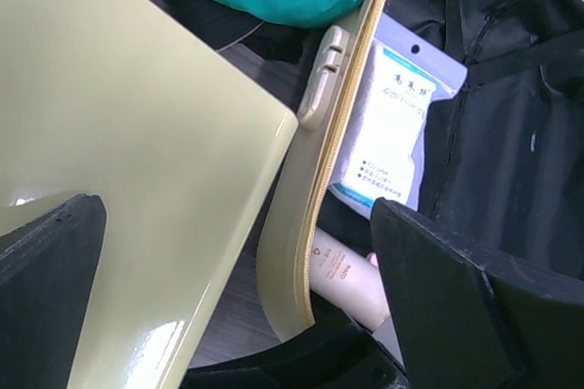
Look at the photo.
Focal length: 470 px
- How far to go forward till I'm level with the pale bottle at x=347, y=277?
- 6.3 cm.
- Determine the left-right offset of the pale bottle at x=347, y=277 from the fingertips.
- Right: 7.7 cm.
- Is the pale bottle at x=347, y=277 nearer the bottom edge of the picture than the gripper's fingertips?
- Yes.
